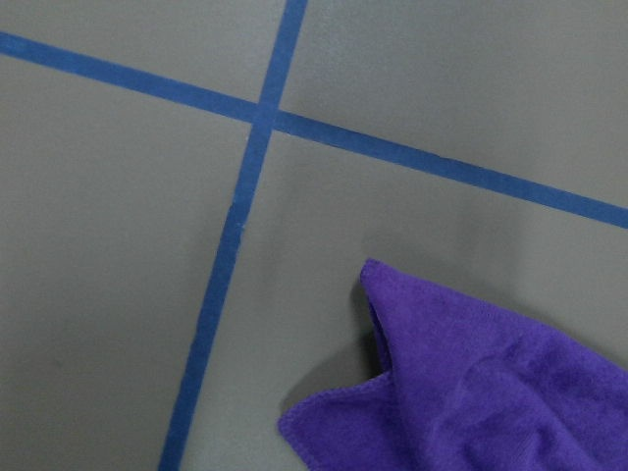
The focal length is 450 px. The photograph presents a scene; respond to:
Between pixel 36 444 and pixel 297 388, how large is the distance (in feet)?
0.41

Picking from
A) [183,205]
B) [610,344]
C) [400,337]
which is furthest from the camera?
[610,344]

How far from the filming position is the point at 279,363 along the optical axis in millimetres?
221

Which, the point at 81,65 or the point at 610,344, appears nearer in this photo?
the point at 81,65

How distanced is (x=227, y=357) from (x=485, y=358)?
121mm

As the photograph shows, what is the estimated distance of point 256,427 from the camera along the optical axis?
0.22 meters

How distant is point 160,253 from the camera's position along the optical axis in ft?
0.71

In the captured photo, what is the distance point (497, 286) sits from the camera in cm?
23.1

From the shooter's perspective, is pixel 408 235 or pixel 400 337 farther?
pixel 408 235

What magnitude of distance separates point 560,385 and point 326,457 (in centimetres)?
12.3

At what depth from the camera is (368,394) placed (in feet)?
0.68

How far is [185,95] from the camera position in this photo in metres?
0.22

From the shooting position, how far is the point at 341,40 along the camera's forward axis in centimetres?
22.3

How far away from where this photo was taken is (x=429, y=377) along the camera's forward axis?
0.20 meters

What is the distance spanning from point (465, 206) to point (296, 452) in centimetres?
14.5

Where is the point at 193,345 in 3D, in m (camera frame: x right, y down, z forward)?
(-0.058, 0.054, 0.217)

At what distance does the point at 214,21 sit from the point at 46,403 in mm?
198

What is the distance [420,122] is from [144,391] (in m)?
0.19

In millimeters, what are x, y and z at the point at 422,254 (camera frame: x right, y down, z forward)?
(54, 10, 227)

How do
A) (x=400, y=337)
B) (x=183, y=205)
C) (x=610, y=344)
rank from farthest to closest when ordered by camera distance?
1. (x=610, y=344)
2. (x=183, y=205)
3. (x=400, y=337)

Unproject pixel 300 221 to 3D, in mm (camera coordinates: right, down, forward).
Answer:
(-7, -6, 221)

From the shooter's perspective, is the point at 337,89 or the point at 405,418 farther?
the point at 337,89

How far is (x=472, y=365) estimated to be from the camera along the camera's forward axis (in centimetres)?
20.5
